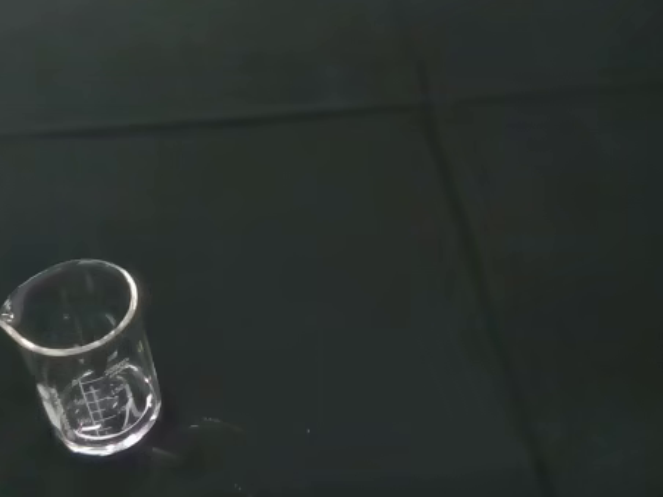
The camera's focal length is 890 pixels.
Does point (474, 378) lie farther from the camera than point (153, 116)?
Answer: No
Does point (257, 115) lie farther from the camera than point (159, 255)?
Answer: Yes
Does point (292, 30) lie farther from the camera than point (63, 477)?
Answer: Yes
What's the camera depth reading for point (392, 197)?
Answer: 0.675 metres from the camera.
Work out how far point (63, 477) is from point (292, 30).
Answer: Roughly 0.494 metres in a straight line.
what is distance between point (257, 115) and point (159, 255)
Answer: approx 0.179 metres
